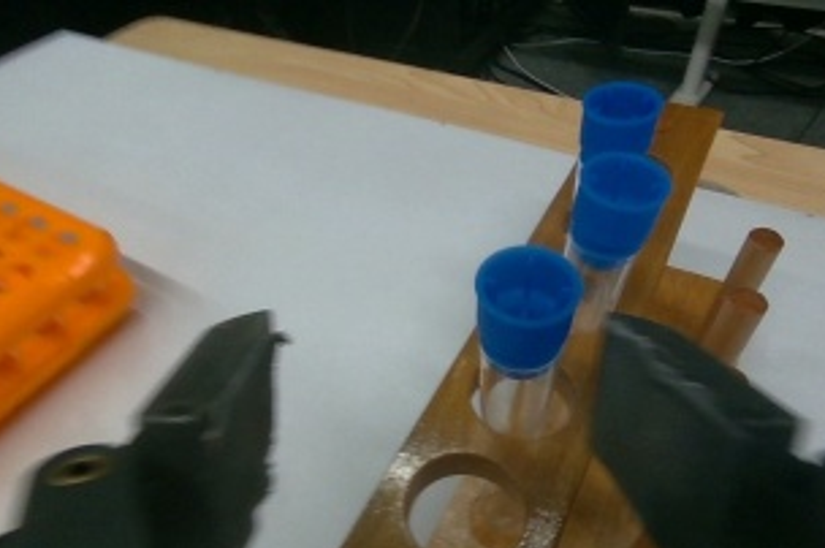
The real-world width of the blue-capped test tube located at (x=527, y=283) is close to 1.3 cm.
